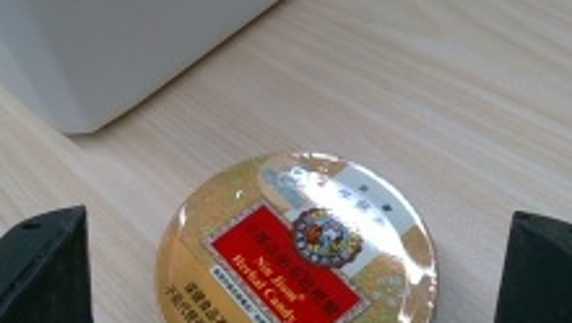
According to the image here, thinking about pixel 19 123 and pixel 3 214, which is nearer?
pixel 3 214

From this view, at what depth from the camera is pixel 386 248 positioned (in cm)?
14.4

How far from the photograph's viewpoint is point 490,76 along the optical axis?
0.209 m

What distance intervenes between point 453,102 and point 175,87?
10.0cm

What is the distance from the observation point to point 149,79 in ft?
0.641

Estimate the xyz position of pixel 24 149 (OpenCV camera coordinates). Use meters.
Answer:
(-0.094, -0.004, 0.197)

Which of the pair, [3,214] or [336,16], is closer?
[3,214]

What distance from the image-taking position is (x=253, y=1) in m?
0.216

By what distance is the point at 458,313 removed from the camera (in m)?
0.157

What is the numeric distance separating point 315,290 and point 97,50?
0.097m

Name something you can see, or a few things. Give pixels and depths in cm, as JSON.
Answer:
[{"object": "closed tin", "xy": [295, 282], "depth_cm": 13.9}]

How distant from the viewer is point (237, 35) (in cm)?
22.7

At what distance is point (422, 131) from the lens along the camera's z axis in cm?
19.5

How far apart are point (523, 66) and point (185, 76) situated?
0.401 ft

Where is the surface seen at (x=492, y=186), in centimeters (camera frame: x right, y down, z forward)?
(6.4, 0.8, 18.1)

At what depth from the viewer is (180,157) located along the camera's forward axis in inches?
7.57

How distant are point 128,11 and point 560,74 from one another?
14.9cm
